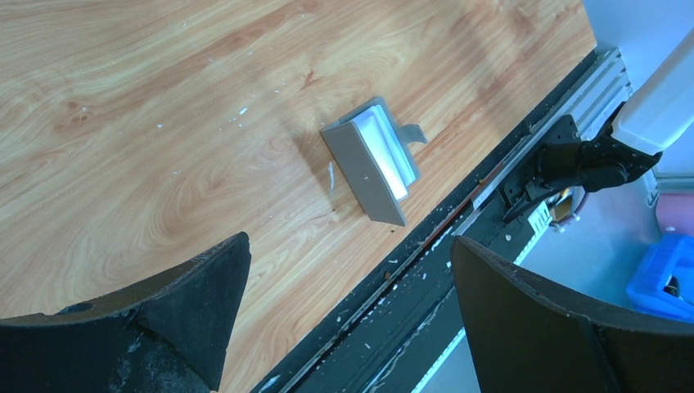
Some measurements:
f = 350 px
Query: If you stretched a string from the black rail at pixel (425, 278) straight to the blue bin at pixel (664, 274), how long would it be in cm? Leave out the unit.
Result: 50.8
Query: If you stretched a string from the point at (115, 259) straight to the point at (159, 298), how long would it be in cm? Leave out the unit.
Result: 24.4
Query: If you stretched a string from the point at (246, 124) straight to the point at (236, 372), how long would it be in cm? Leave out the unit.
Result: 22.8
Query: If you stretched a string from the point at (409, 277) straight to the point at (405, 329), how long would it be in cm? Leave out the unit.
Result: 6.1
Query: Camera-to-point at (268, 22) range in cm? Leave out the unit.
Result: 33.1
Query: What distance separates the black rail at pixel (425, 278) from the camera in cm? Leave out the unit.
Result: 43.0
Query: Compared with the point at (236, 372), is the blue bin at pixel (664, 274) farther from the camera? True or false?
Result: true
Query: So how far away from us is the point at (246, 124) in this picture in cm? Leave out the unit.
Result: 32.4
